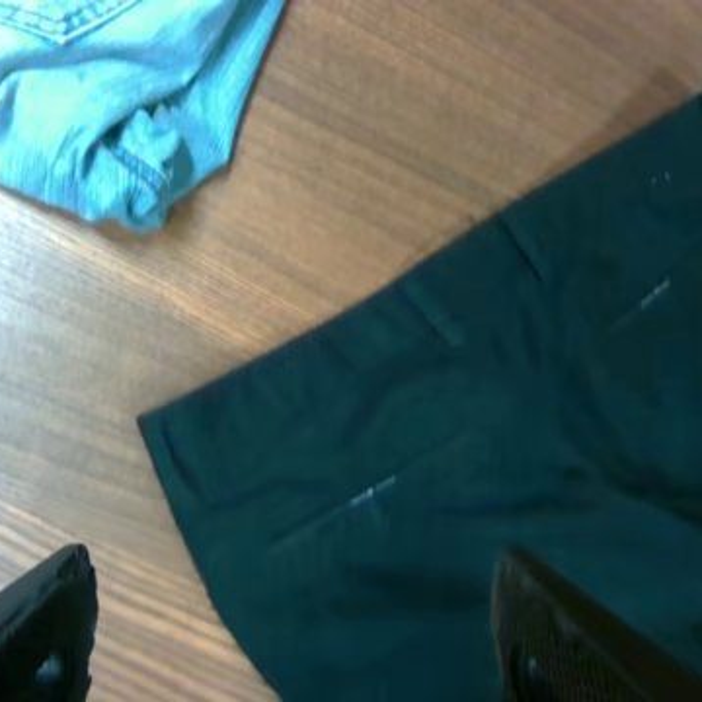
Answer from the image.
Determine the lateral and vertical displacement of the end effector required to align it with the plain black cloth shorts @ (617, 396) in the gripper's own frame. right: 0.196 m and down: 0.123 m
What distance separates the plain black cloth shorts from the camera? 0.388 m
